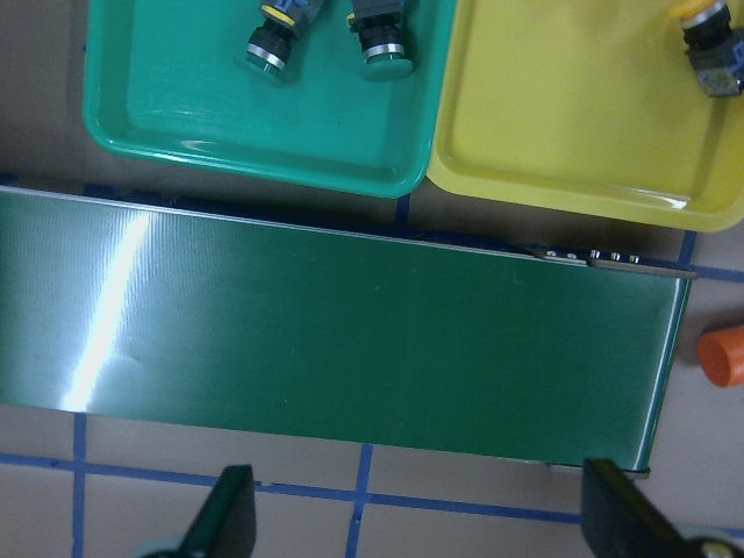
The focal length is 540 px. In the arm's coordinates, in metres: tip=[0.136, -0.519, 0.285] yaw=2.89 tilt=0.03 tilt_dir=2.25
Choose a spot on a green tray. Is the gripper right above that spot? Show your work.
Green tray: pixel (174, 93)
Where the gripper would land: (384, 321)
Gap right in the image: about -0.151 m
Gap up in the image: about 0.167 m
Image right, in the arm's axes = (cos(yaw), sin(yaw)) = (cos(2.89), sin(2.89)) = (-0.969, 0.249)
Image up, in the arm's axes = (-sin(yaw), cos(yaw)) = (-0.249, -0.969)
Move = gap right * image right + gap up * image up = -0.151 * (-0.969, 0.249) + 0.167 * (-0.249, -0.969) = (0.105, -0.199) m
Target = tip + move = (0.136, -0.519) + (0.105, -0.199) = (0.241, -0.718) m
Length of the move = sqrt(0.105^2 + (-0.199)^2) = 0.225 m
Lined up (within 0.02 m)? 0.225 >= 0.02, so no
